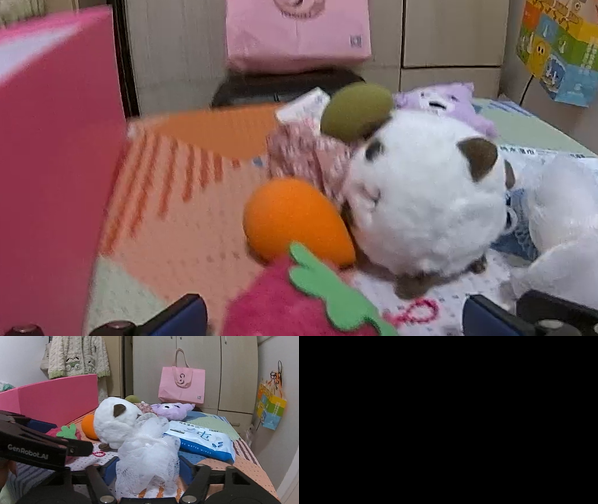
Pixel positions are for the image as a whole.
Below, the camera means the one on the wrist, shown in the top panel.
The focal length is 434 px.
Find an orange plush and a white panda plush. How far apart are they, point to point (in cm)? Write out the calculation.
Orange plush: at (295, 218), depth ≈ 18.6 cm
White panda plush: at (428, 206), depth ≈ 16.4 cm
Offset in the image plane ≈ 5.3 cm
Depth offset = 18.6 - 16.4 = 2.2 cm
Distance = √(offset in the image plane² + depth offset²) = √(5.3² + 2.2²) = 5.7 cm
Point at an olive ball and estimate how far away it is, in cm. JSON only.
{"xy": [356, 111], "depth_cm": 24.0}
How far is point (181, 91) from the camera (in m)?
1.01
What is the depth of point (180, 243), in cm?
21.5
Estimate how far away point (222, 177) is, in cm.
27.6
